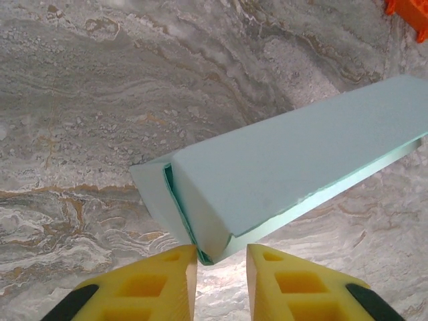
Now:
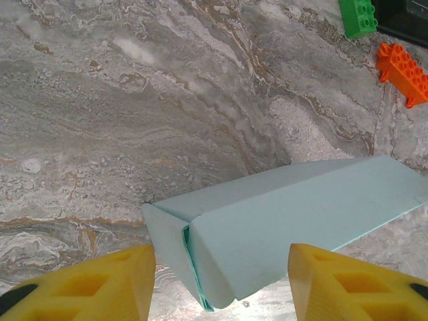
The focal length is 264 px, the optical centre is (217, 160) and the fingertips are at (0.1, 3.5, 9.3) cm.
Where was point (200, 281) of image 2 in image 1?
[192, 228]
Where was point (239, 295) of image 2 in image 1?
[237, 230]
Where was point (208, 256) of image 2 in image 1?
[194, 190]
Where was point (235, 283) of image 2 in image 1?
[229, 218]
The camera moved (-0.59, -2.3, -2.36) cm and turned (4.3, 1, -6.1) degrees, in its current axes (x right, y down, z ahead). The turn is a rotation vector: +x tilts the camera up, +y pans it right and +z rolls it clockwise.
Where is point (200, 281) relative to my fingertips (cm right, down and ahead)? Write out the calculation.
In image 1: (192, 228)
Lens distortion: small
Corrected for the turn = (192, 228) rotated by (-4.3, -1, 6.1) degrees = (178, 246)
Disparity in y = 246 − 281 = -35 px
Pixels from centre = 246 − 160 = 86 px
Depth = (focal length × move down − pixels from centre × move ahead) / disparity = (264 × (-2.3) − 86 × (-2.36)) / (-35) = (-607.2 − (-202.96)) / (-35) = -404.24 / (-35) = 11.5 cm
Right of the camera = (x − centre x) × depth / focal length = (200 − 217) × 11.5 / 264 = -0.7 cm
Down from the camera = (y − centre y) × depth / focal length = (281 − 160) × 11.5 / 264 = 5.3 cm
Offset = (right, down, depth) − fingertips = (-0.7, 5.3, 11.5) − (0.1, 3.5, 9.3) = (-0.8, 1.8, 2.2) cm
Between the fingers? no
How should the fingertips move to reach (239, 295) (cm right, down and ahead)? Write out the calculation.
In image 1: (237, 230)
Lens distortion: small
Corrected for the turn = (237, 230) rotated by (-4.3, -1, 6.1) degrees = (224, 253)
Disparity in y = 253 − 295 = -42 px
Pixels from centre = 253 − 160 = 93 px
Depth = (focal length × move down − pixels from centre × move ahead) / disparity = (264 × (-2.3) − 93 × (-2.36)) / (-42) = (-607.2 − (-219.48)) / (-42) = -387.72 / (-42) = 9.2 cm
Right of the camera = (x − centre x) × depth / focal length = (239 − 217) × 9.2 / 264 = 0.8 cm
Down from the camera = (y − centre y) × depth / focal length = (295 − 160) × 9.2 / 264 = 4.7 cm
Offset = (right, down, depth) − fingertips = (0.8, 4.7, 9.2) − (0.1, 3.5, 9.3) = (0.7, 1.2, -0.1) cm
Between the fingers? maybe
